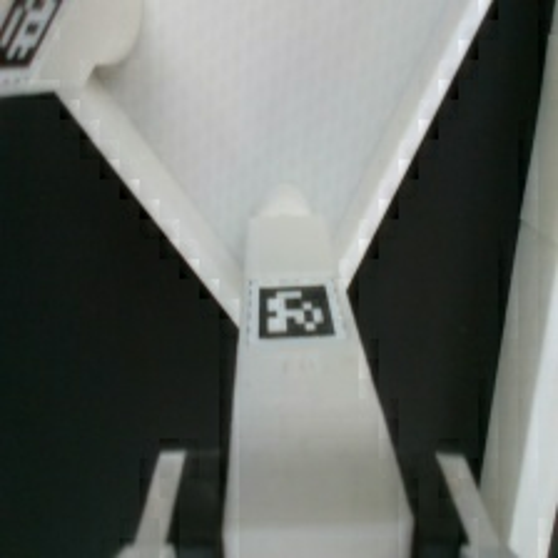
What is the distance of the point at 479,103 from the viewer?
190 mm

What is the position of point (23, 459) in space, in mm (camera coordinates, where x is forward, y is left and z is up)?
(218, 144, -58)

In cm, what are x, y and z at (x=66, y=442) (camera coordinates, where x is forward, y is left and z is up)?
(21.6, 11.9, -5.2)

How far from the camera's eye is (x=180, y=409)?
214 millimetres

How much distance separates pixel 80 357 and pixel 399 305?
6.64 inches

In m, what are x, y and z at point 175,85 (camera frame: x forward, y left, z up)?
(0.186, 0.051, 0.050)

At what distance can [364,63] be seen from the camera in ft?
0.605

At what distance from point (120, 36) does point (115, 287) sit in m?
0.070

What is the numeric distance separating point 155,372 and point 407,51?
156mm

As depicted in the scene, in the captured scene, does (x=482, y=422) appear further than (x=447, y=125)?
Yes

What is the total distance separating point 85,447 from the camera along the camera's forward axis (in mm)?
217

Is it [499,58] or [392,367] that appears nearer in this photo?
[499,58]

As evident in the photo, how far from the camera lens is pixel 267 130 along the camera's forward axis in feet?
0.622

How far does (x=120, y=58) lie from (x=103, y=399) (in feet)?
0.333

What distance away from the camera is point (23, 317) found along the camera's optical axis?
20.5cm

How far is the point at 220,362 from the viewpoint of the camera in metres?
0.210

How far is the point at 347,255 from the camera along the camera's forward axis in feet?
0.573

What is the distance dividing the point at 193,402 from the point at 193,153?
0.076 metres

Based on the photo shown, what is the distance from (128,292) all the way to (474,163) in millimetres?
178

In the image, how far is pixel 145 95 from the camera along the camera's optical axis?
18.7cm

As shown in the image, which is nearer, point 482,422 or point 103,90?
point 103,90
